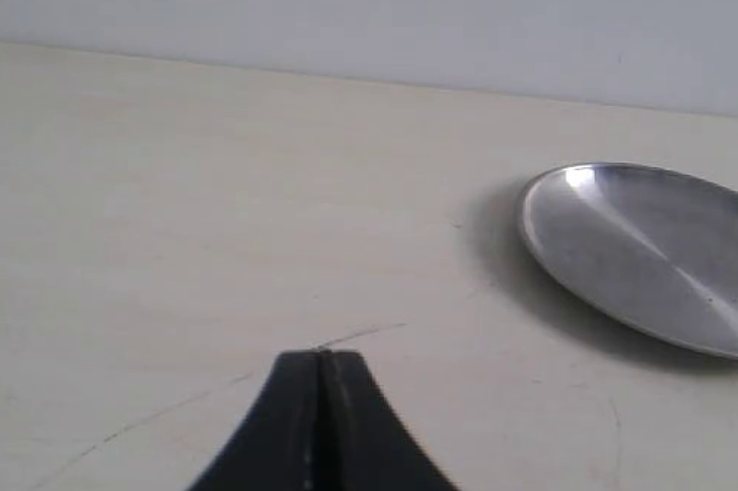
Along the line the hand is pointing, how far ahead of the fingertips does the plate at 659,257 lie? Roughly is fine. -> Roughly 0.33 m.
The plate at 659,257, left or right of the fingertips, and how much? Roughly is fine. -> 0.22 m to the right.
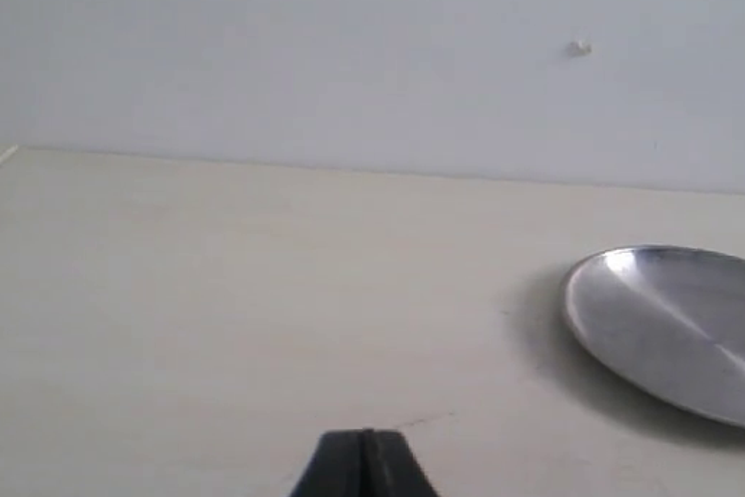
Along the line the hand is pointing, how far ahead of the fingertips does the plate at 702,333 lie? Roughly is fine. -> Roughly 0.33 m.
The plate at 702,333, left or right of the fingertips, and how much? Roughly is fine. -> 0.23 m to the right.
